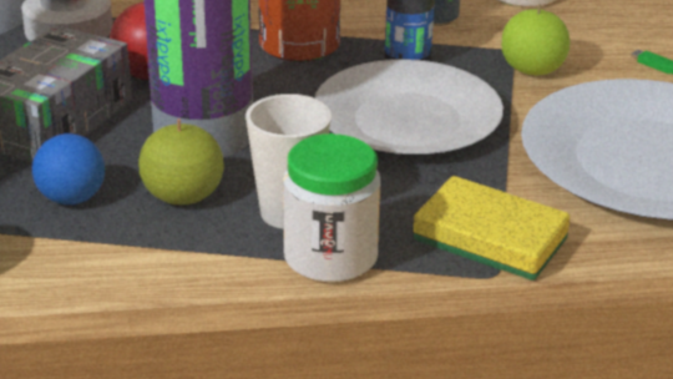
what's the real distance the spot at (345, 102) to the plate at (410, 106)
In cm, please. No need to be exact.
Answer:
around 6 centimeters
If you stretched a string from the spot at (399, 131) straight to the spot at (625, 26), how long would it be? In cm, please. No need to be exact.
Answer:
around 34 centimeters
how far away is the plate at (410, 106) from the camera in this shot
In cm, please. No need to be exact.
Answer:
around 119 centimeters
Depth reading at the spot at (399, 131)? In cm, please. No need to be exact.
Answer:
around 116 centimeters
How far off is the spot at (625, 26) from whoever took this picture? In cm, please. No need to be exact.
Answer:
around 135 centimeters
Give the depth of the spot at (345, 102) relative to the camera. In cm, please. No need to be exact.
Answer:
around 119 centimeters
